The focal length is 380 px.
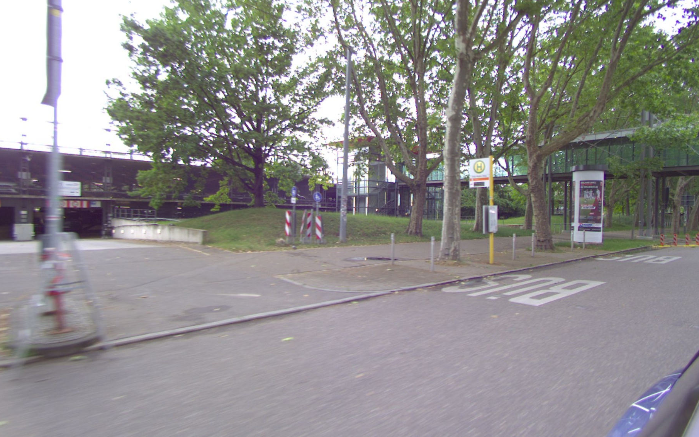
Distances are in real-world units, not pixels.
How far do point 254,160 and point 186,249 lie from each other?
12018 mm

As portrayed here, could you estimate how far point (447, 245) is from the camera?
11.8 m

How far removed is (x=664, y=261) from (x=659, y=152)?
16.4 metres

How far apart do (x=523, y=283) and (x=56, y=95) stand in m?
9.48

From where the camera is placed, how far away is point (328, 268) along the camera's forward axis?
1042 cm

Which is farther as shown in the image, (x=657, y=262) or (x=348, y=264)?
(x=657, y=262)

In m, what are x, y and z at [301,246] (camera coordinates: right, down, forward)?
(-1.93, 1.07, 15.10)

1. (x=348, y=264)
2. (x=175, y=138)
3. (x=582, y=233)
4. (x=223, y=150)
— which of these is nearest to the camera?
(x=348, y=264)

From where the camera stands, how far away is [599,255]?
52.4ft

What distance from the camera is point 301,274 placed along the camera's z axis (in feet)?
30.3

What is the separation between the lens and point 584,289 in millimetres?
8155

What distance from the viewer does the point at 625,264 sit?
12909mm

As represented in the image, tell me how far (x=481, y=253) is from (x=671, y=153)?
75.2 ft

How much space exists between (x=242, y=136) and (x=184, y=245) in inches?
329

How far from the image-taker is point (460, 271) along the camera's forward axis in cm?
1039

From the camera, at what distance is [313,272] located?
31.6 feet

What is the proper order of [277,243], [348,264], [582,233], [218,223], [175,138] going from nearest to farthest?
[348,264], [277,243], [218,223], [582,233], [175,138]

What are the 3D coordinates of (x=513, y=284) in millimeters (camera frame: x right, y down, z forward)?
(3762, 1450, 8971)

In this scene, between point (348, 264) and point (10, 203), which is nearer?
point (348, 264)

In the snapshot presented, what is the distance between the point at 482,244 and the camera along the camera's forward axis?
63.3 feet

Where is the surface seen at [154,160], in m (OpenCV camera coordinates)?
(-10.56, -3.02, 20.32)

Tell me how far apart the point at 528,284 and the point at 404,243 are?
9272mm

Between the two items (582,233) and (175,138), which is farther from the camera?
(175,138)
